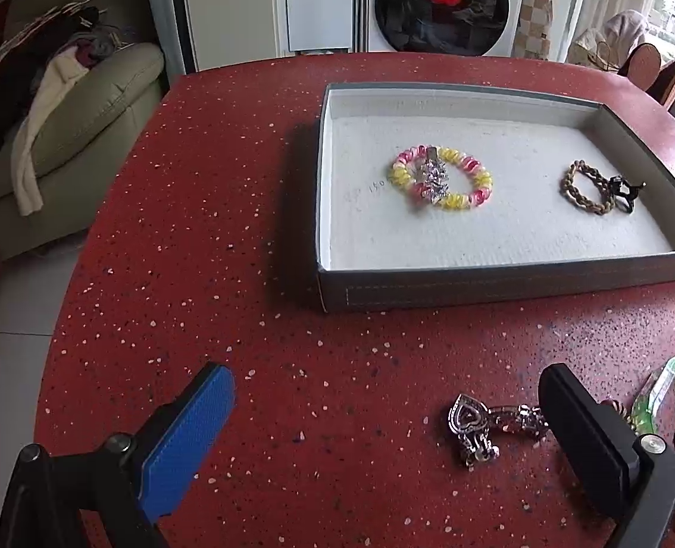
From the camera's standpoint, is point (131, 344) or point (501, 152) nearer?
point (131, 344)

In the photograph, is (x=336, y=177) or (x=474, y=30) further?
(x=474, y=30)

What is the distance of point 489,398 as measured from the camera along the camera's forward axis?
15.5 centimetres

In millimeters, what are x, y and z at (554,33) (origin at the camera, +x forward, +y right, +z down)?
(1090, 874, -1016)

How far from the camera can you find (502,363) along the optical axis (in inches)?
6.51

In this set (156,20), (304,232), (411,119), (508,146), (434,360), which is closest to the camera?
(434,360)

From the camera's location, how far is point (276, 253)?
220 mm

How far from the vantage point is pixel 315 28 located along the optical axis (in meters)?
1.11

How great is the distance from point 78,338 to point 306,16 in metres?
1.30

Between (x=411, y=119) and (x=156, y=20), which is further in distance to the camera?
(x=156, y=20)

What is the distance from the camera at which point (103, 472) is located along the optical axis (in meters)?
0.06

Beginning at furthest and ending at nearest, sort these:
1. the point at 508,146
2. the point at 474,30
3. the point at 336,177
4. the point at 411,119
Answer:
the point at 474,30
the point at 411,119
the point at 508,146
the point at 336,177

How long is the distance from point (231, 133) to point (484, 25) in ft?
4.00

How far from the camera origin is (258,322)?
0.19 meters

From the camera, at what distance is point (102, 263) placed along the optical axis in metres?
0.23

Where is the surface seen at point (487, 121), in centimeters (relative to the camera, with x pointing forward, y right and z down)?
(30.3, 13.8, -14.4)

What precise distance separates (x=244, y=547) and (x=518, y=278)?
180 mm

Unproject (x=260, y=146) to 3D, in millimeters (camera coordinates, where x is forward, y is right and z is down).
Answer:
(296, -68, -108)

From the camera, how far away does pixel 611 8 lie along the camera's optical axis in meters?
0.73

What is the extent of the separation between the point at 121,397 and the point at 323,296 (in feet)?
0.41

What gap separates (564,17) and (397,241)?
1.61 meters

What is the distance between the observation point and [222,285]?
0.21 m

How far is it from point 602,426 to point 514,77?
0.47m
